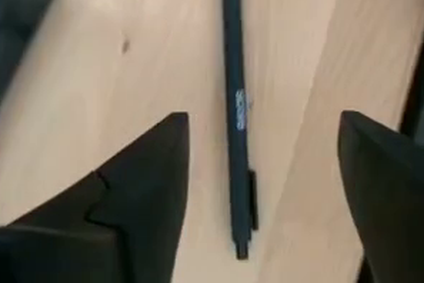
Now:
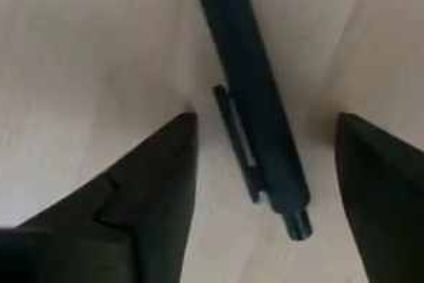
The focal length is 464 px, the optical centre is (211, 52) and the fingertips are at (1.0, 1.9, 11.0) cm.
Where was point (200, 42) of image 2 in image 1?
[227, 162]
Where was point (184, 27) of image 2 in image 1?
[223, 157]
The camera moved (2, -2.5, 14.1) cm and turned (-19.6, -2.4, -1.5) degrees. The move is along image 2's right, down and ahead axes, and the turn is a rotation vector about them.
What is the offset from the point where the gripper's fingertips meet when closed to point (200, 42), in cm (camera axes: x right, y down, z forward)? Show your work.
Same point in image 1: (227, 162)
Lens distortion: small
With the camera's turn undone = (227, 162) rotated by (19.6, 2.4, 1.5) degrees = (245, 2)
Parallax in x = 245 - 200 = 45 px
Pixels from centre = 245 - 211 = 34 px
Depth = (focal length * move right - pixels from centre * move ahead) / parallax = (464 * 2 - 34 * 14.1) / 45 = (928 - 479.4) / 45 = 448.6 / 45 = 10.0 cm
Right of the camera = (x - centre x) * depth / focal length = (200 - 211) * 10.0 / 464 = -0.2 cm
Down from the camera = (y - centre y) * depth / focal length = (42 - 52) * 10.0 / 464 = -0.2 cm
Offset = (right, down, depth) - fingertips = (-0.2, -0.2, 10.0) - (1.0, 1.9, 11.0) = (-1.2, -2.1, -1.0) cm
Between the fingers? no
